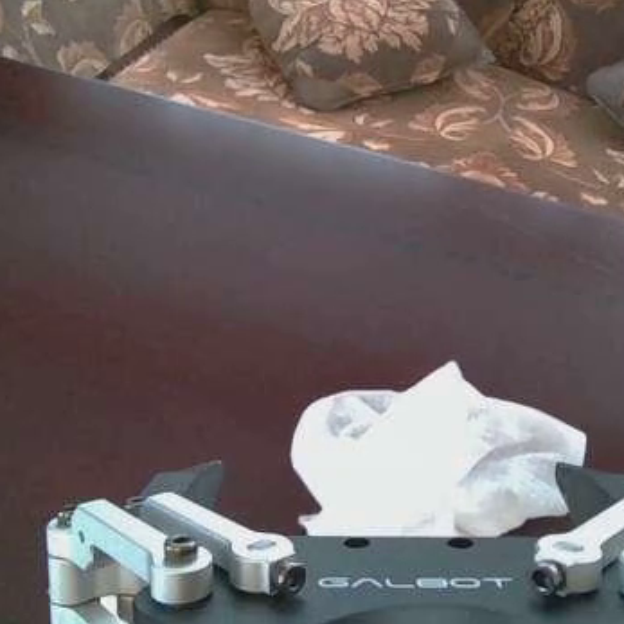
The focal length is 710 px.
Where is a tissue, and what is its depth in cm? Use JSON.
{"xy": [421, 441], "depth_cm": 26.7}
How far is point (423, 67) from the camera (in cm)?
115.2
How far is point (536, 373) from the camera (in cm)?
33.4
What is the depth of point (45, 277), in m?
0.340
